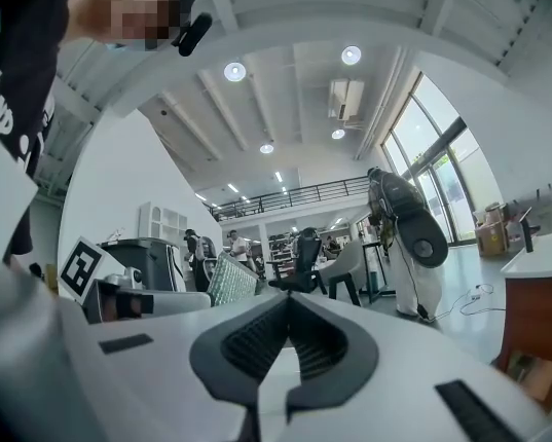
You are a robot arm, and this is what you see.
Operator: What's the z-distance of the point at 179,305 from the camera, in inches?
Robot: about 5.5 inches
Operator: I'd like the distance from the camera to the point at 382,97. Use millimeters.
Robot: about 3049 millimeters
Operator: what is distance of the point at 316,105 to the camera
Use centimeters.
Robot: about 442.5 centimeters
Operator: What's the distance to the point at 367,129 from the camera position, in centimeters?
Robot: about 443.3 centimeters
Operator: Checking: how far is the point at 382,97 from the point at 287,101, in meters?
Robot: about 3.005 meters
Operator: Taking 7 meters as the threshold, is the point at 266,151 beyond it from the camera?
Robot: nope
